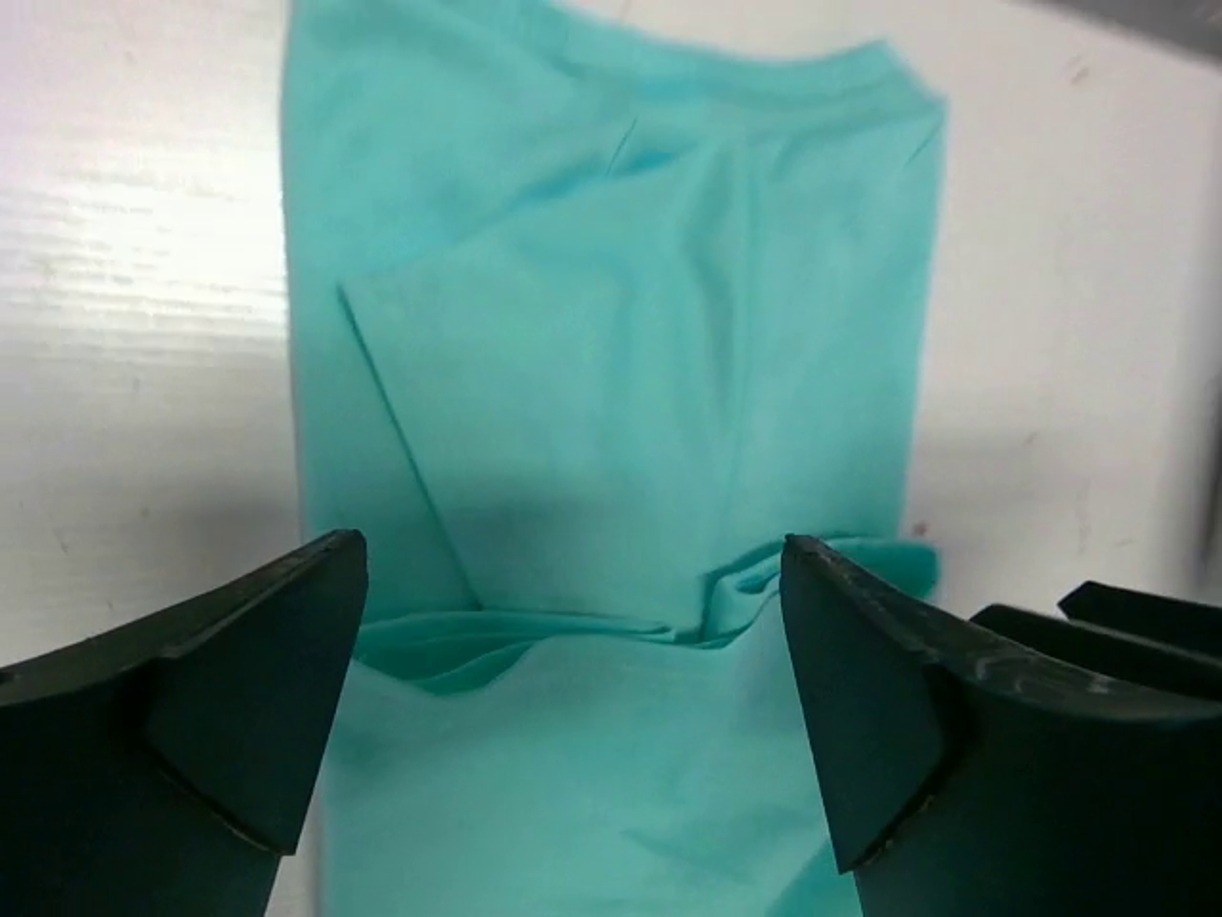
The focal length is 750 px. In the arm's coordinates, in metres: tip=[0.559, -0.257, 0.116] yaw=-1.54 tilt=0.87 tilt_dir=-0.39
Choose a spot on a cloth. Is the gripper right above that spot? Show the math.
Cloth: at (608, 268)
Where the gripper would land: (449, 489)
Gap right in the picture ≈ 0.052 m
Gap up in the picture ≈ 0.070 m
Picture right, in the arm's axes = (cos(yaw), sin(yaw)) = (cos(-1.54), sin(-1.54)) = (0.031, -1.000)
Picture up, in the arm's axes = (-sin(yaw), cos(yaw)) = (1.000, 0.031)
Move = gap right * picture right + gap up * picture up = 0.052 * (0.031, -1.000) + 0.070 * (1.000, 0.031) = (0.072, -0.050) m
Target = tip + move = (0.559, -0.257) + (0.072, -0.050) = (0.631, -0.307) m
Distance to move = sqrt(0.072^2 + (-0.050)^2) = 0.088 m
Lined up (within 0.02 m)? 0.088 >= 0.02, so no
